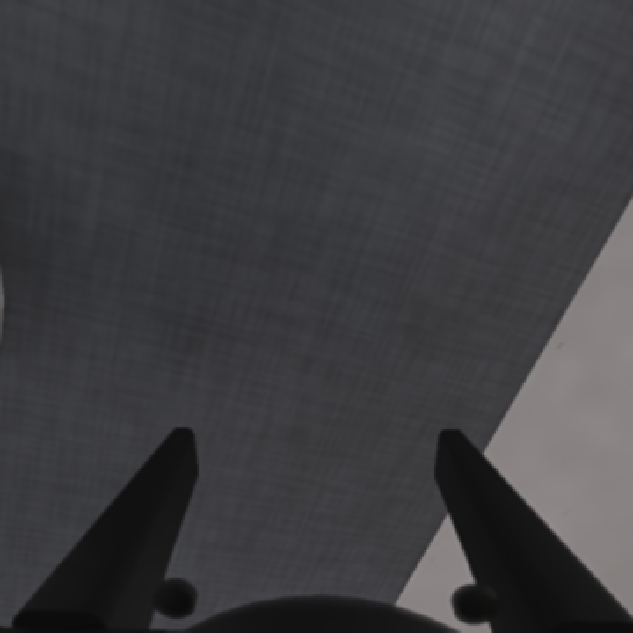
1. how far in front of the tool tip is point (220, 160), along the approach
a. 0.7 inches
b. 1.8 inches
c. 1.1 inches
a
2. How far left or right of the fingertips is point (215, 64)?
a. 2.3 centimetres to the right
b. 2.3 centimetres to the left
b
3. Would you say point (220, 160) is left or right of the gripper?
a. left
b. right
a
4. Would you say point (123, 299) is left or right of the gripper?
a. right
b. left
b
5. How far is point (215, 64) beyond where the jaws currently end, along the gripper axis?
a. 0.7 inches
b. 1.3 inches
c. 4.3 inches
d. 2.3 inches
a
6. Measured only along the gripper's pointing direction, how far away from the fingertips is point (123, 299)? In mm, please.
16 millimetres
